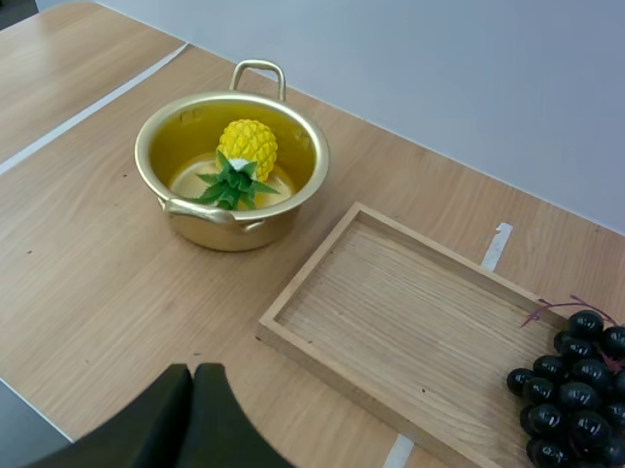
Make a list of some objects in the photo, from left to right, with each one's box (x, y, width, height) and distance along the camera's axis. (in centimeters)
1. gold metal pot: [135, 60, 194, 191], 45.6 cm
2. yellow toy pineapple: [193, 119, 86, 91], 42.6 cm

